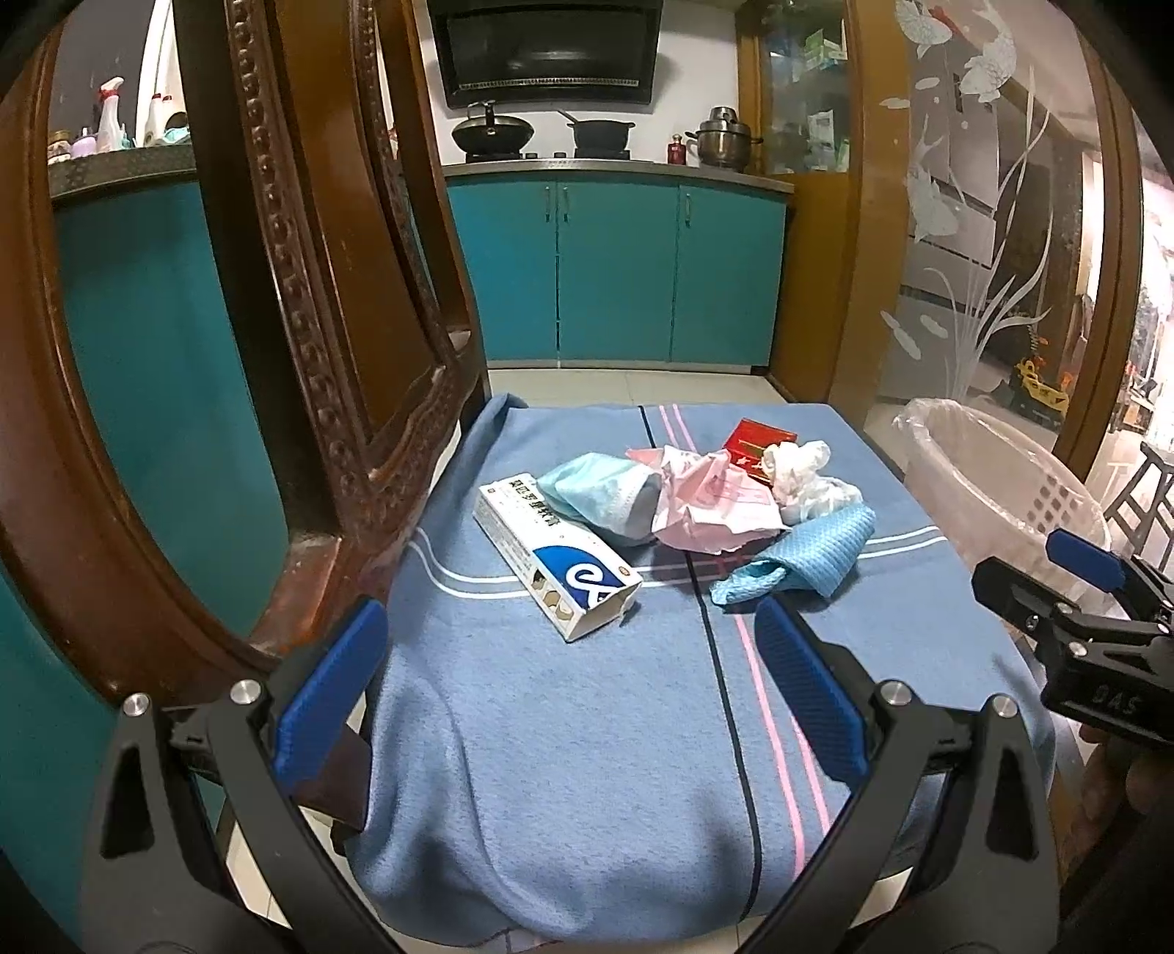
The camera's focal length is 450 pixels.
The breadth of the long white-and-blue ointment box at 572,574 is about 51 millimetres.
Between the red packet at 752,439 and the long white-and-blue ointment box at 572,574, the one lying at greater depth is the red packet.
